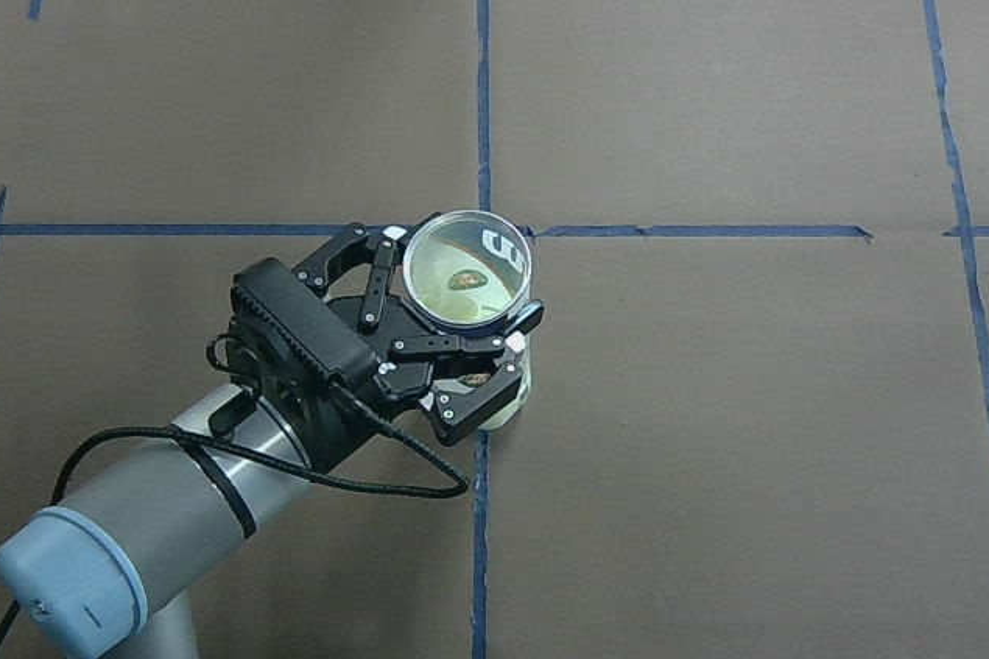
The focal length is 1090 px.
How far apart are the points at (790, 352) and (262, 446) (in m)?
0.460
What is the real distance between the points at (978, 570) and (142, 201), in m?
0.716
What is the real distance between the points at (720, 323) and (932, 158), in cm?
24.9
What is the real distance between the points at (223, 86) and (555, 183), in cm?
30.0
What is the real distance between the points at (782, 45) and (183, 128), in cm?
53.0
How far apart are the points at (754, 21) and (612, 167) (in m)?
0.200
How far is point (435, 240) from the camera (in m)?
0.681
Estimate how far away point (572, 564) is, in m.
0.799
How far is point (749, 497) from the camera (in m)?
0.820
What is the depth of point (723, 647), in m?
0.785
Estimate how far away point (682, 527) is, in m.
0.813
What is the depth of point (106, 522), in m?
0.532
